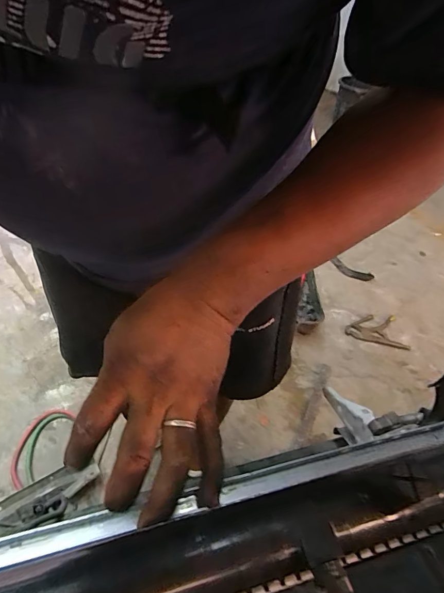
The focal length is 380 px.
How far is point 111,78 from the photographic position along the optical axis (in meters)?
0.228

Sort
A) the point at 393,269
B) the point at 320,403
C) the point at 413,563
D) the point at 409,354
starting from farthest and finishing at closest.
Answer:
the point at 393,269, the point at 409,354, the point at 320,403, the point at 413,563

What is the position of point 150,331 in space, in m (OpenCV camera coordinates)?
(-0.051, 0.025, 0.261)

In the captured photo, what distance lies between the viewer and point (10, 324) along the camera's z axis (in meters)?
1.292

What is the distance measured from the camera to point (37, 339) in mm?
1271

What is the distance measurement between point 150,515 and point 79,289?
395 millimetres

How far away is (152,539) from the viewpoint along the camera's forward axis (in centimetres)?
19.4

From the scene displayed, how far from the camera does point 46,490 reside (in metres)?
0.908

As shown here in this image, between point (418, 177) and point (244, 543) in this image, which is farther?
point (418, 177)

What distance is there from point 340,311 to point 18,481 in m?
1.222

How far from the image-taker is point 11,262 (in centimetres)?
152.7

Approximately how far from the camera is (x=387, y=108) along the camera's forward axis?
25.7 centimetres

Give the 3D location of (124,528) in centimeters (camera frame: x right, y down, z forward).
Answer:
(-6.7, 15.9, 24.4)

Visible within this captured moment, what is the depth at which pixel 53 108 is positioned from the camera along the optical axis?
233 mm

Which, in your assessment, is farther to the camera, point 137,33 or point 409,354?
point 409,354

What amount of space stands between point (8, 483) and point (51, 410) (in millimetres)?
226

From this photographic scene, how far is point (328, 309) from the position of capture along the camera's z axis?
1486mm

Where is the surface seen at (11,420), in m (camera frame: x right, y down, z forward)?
(-0.627, 0.369, 1.062)

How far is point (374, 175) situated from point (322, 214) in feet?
0.132

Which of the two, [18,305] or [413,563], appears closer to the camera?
[413,563]

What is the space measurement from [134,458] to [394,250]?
1773 millimetres

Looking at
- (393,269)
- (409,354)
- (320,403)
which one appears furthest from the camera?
(393,269)
